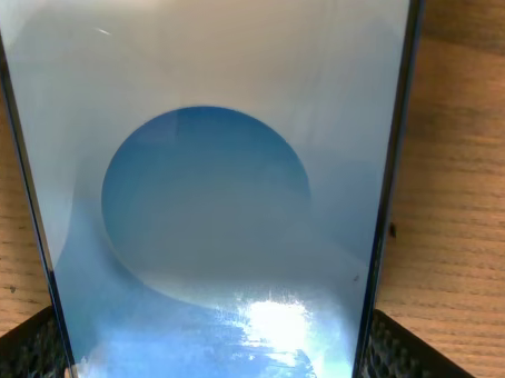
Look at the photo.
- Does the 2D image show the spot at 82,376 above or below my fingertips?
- Below
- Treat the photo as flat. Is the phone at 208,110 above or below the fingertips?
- Above
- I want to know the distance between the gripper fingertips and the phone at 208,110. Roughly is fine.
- Around 6 cm
